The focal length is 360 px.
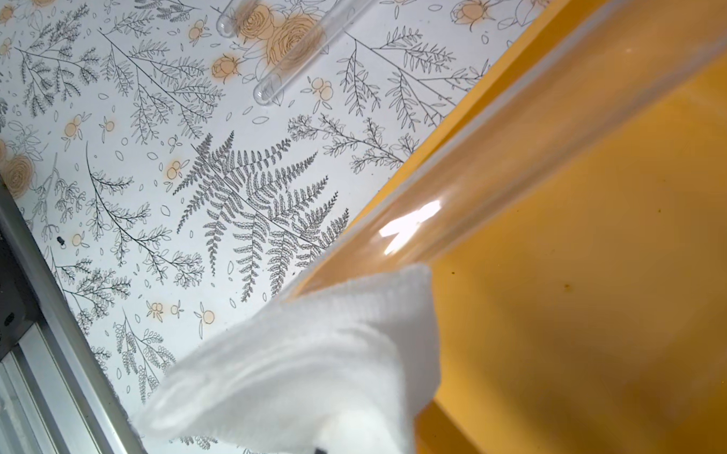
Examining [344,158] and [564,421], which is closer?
[564,421]

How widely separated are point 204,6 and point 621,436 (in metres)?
0.37

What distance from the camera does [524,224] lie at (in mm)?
201

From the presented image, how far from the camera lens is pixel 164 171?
0.26 meters

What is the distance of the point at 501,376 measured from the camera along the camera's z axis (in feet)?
0.61

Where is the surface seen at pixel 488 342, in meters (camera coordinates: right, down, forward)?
(0.064, 0.057, 0.190)

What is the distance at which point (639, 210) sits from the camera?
0.632 ft

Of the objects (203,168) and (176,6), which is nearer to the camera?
(203,168)

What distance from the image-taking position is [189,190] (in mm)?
253

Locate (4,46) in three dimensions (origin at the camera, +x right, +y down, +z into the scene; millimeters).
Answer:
(-347, -162, 336)

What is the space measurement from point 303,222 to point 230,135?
0.281 ft

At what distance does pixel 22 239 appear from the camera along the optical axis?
278mm

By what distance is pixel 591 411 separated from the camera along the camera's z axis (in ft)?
0.57

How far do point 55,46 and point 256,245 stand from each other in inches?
11.03

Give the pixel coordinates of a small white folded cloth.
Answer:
[306, 367]

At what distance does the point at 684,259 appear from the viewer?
0.18m

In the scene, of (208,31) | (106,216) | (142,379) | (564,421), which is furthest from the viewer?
(208,31)

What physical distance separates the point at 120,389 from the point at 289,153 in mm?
189
